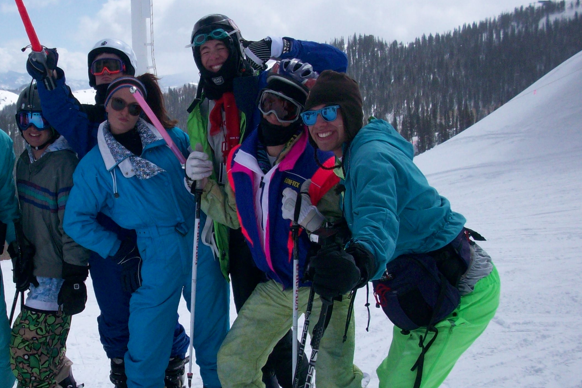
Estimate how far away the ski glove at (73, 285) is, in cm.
437.4
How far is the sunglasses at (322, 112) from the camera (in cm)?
342.0
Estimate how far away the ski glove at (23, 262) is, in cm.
462.0
